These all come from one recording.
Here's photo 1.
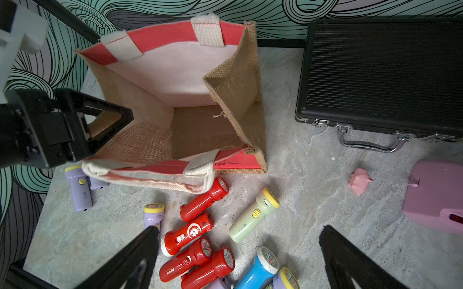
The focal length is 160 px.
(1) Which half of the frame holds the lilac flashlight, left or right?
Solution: Left
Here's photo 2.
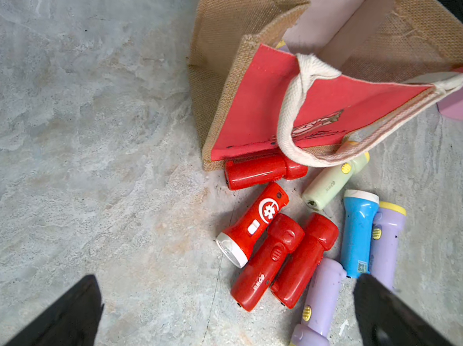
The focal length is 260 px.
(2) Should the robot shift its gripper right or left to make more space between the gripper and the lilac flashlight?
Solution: Left
